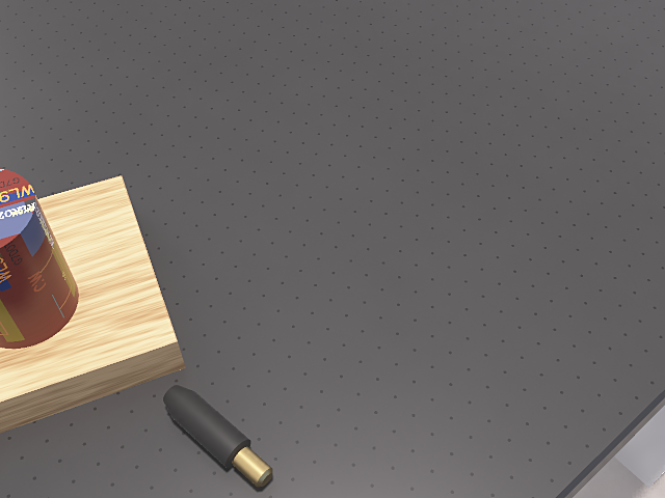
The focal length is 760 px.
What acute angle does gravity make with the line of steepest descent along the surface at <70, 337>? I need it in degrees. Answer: 90
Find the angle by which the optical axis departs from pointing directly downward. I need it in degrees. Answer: 38
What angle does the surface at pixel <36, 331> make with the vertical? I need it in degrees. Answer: 0
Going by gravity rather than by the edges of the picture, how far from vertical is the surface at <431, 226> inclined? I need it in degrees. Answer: 90
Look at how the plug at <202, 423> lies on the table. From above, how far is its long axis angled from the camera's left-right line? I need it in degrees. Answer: 41
